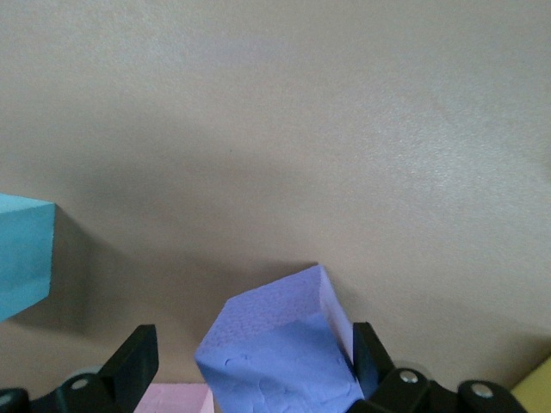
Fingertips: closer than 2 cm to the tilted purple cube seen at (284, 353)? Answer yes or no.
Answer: no
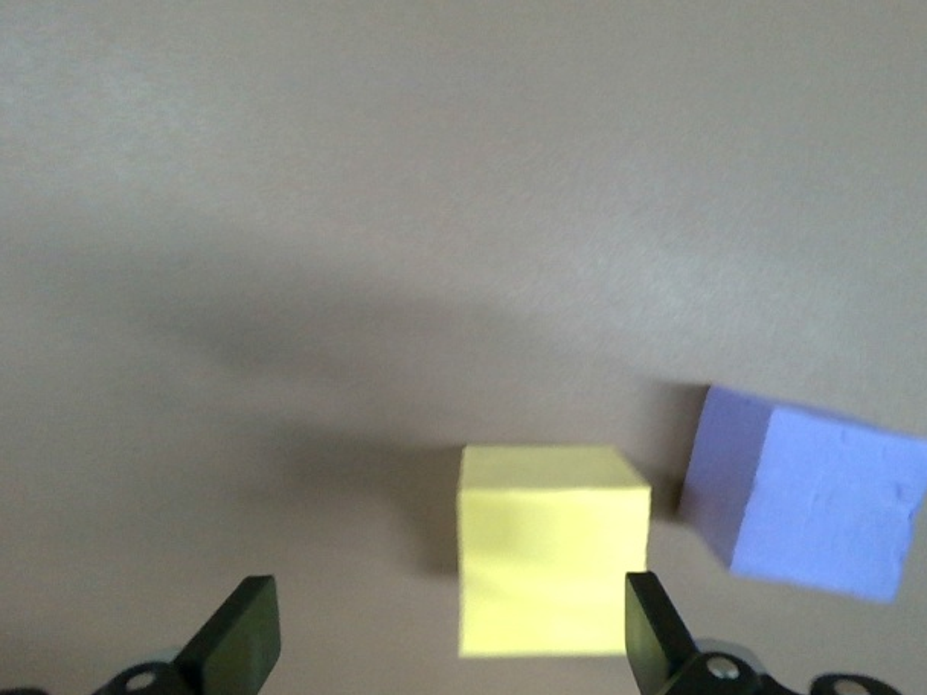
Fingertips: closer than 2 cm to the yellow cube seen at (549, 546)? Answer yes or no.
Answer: no
